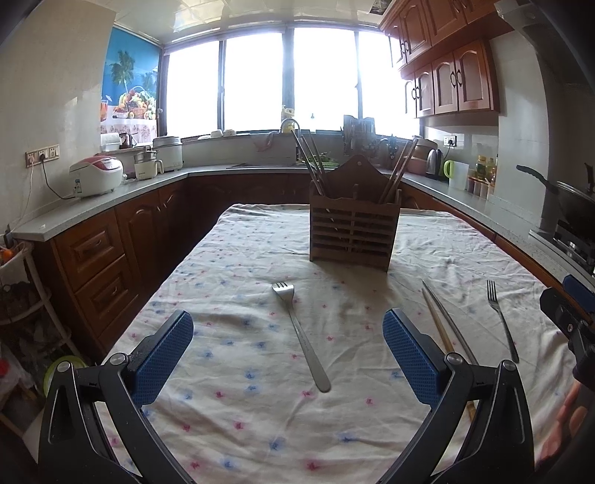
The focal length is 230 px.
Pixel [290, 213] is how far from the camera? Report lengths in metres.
0.652 m

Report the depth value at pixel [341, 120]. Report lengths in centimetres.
184.2 cm

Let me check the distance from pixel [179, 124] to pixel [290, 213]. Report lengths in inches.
82.6 in

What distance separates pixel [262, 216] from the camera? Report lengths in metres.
0.628 m

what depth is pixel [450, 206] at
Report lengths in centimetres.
76.6 cm

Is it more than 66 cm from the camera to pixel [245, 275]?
no

